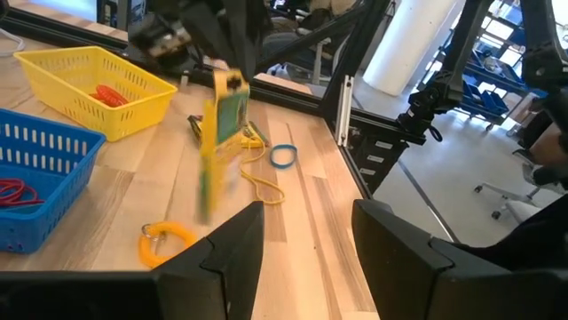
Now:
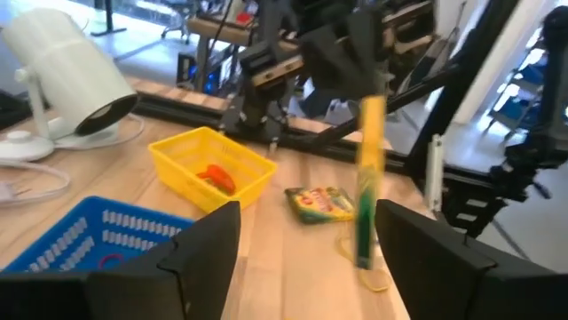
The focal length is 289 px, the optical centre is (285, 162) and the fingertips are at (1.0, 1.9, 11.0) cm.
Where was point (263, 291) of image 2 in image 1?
[148, 200]
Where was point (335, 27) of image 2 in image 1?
out of view
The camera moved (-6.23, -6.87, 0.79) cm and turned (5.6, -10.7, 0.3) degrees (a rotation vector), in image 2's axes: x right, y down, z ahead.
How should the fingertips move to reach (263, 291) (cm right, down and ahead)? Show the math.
Match in image 1: (148, 200)
Lens distortion: small
Corrected for the turn = (148, 200) rotated by (-5.6, 10.7, -0.3) degrees = (208, 226)
Disparity in y = 226 - 291 = -65 px
Pixels from centre = 226 - 162 = 64 px
Depth = (focal length * move down - pixels from centre * move ahead) / disparity = (289 * (-6.87) - 64 * 0.79) / (-65) = (-1985.43 - 50.56) / (-65) = -2035.99 / (-65) = 31.3 cm
Right of the camera = (x - centre x) * depth / focal length = (263 - 285) * 31.3 / 289 = -2.4 cm
Down from the camera = (y - centre y) * depth / focal length = (291 - 162) * 31.3 / 289 = 14.0 cm
From the fingertips = (right, down, depth) - fingertips = (-2.4, 14.0, 31.3) - (1.0, 1.9, 11.0) = (-3.4, 12.1, 20.3) cm
If I closed now, would that point be between the fingertips? no
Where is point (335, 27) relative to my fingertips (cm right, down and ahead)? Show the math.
Match in image 1: out of view, so can't triangulate
Depth by eye ~ 24.5 cm
Right of the camera ~ 4.2 cm
Down from the camera ~ -11.6 cm
From the fingertips = (right, down, depth) - fingertips = (4.2, -11.6, 24.5) - (1.0, 1.9, 11.0) = (3.2, -13.5, 13.5) cm
If I closed now, would that point be between the fingertips? no
